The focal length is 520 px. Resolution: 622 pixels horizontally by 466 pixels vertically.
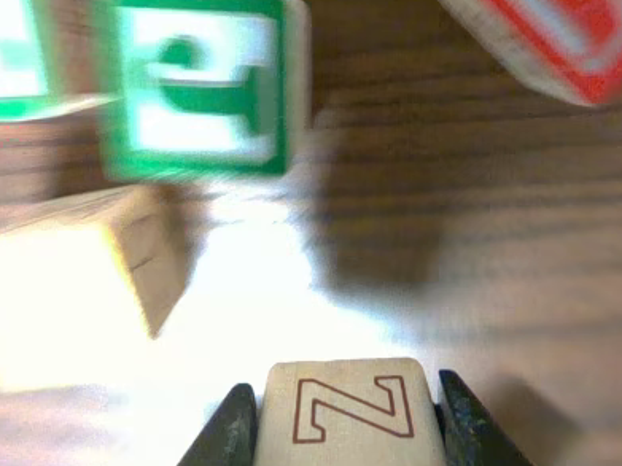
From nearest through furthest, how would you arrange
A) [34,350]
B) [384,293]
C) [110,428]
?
[34,350] → [384,293] → [110,428]

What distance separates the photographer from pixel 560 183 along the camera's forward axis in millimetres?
114

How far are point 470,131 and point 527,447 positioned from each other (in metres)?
0.09

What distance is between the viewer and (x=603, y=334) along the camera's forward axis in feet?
0.42

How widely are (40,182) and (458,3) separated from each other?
102mm

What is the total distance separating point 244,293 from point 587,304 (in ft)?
0.28

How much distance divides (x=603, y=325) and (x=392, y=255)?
57 mm

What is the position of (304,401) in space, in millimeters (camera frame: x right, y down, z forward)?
(-1, 28, 87)

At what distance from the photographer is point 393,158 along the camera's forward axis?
0.12m

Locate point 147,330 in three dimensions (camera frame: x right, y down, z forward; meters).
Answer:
(-0.033, 0.020, 0.107)

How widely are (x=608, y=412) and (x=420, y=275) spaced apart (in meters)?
0.07

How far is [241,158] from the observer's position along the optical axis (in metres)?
0.09

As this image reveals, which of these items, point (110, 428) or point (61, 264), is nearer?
point (61, 264)

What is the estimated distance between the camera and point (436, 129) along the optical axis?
0.11 m

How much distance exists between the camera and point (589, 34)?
74mm

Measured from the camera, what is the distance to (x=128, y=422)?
0.496ft

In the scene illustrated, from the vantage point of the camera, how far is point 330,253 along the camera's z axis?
126mm

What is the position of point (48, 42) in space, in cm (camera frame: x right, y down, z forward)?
(-4.4, -3.2, 8.8)

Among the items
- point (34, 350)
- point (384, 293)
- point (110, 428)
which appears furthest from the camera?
point (110, 428)

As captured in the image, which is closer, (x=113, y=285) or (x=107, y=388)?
(x=113, y=285)

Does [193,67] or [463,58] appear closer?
[193,67]

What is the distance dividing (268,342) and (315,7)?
8.2cm

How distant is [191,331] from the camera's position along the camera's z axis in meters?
0.14
